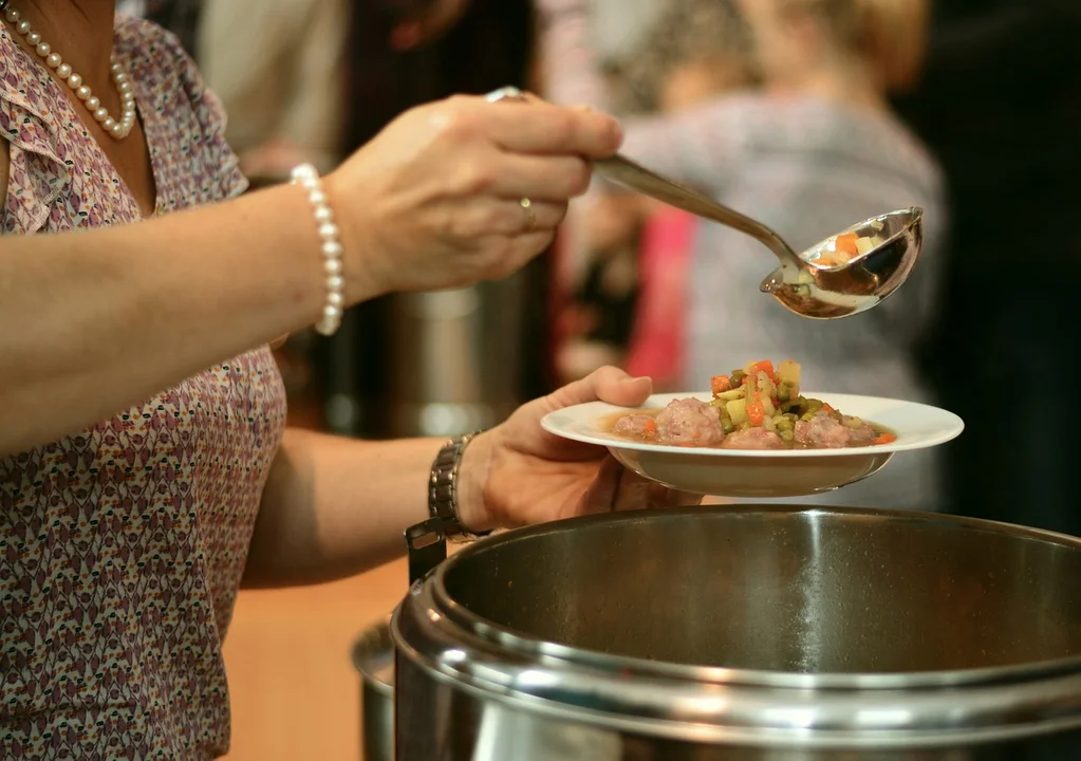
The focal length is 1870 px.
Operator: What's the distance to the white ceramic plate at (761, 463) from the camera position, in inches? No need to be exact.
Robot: 39 inches
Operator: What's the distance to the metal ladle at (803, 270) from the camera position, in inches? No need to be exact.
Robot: 43 inches
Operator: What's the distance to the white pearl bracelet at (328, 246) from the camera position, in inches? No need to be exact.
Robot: 34 inches
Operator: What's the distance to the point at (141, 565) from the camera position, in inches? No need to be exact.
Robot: 40 inches
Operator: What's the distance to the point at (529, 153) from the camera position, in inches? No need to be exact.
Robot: 35 inches
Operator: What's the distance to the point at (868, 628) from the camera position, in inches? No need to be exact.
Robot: 40 inches
